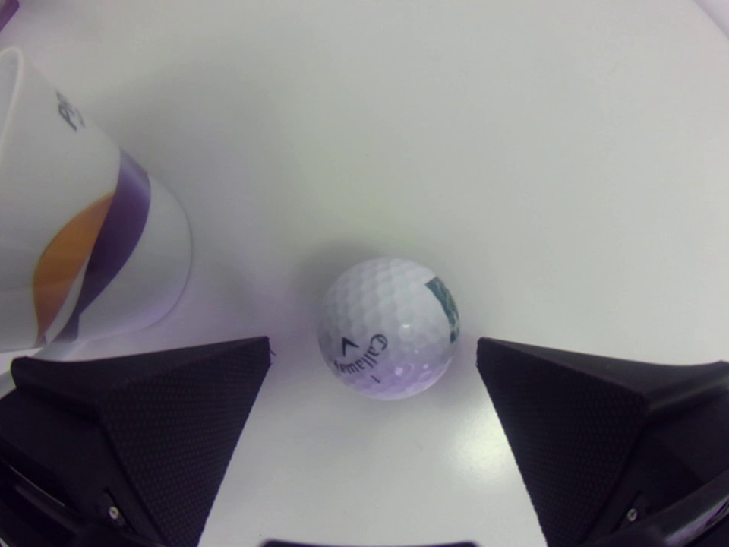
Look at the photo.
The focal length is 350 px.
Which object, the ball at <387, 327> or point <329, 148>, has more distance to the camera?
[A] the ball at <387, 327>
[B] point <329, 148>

B

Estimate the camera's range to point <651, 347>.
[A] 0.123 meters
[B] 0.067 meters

A

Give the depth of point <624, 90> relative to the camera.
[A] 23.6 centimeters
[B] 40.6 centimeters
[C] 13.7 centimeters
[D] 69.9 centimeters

C

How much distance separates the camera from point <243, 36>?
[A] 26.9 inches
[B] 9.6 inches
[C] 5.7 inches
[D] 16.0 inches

C

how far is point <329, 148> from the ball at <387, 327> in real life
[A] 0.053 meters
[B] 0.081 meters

B

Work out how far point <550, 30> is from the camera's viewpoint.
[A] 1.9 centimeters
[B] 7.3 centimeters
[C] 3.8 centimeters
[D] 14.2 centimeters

D

